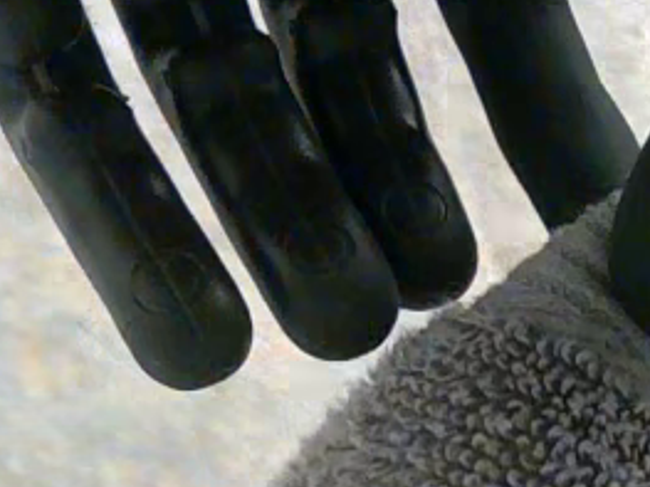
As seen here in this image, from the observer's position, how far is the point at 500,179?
2.321 ft

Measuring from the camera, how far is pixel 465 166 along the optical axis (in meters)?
0.702

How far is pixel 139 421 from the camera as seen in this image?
2.194 feet

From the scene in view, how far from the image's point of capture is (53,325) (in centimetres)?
65.3

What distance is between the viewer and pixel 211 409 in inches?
26.65

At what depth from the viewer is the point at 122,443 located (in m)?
0.668

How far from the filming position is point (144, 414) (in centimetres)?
66.9
